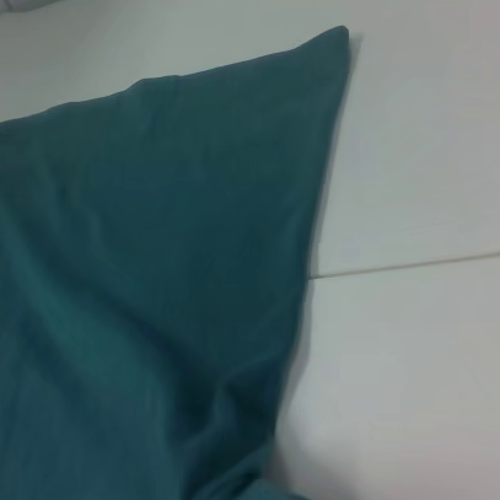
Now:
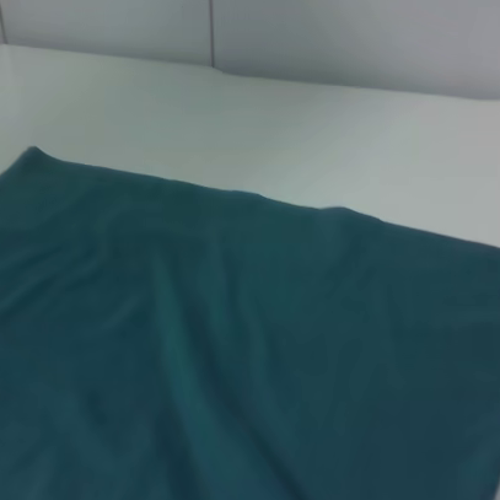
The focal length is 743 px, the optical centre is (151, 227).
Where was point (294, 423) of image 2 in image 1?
[136, 271]
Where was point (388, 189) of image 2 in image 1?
[183, 47]
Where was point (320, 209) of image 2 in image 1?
[125, 90]
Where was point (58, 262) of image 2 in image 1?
out of view
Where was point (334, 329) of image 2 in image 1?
[157, 182]
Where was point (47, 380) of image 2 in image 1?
out of view
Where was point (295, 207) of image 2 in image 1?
[105, 98]
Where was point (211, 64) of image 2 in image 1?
[9, 9]
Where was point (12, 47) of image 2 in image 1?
out of view
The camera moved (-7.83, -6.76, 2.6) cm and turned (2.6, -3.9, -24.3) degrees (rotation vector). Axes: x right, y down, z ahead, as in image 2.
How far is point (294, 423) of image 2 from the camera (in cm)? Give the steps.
In image 1: (136, 271)
Lens distortion: small
With the camera's turn undone = (136, 271) rotated by (-2.6, 3.9, 24.3) degrees = (161, 304)
Shift in x = 161 - 294 = -133 px
Pixels from centre = 161 - 151 = 10 px
Depth = (focal length * move right - pixels from centre * move ahead) / shift = (743 * (-7.83) - 10 * 2.6) / (-133) = (-5817.69 - 26) / (-133) = -5843.69 / (-133) = 43.9 cm
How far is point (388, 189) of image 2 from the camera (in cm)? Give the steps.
In image 1: (183, 47)
Lens distortion: small
With the camera's turn undone = (183, 47) rotated by (-2.6, 3.9, 24.3) degrees = (296, 120)
Shift in x = 296 - 388 = -92 px
Pixels from centre = 296 - 151 = 145 px
Depth = (focal length * move right - pixels from centre * move ahead) / shift = (743 * (-7.83) - 145 * 2.6) / (-92) = (-5817.69 - 377) / (-92) = -6194.69 / (-92) = 67.3 cm
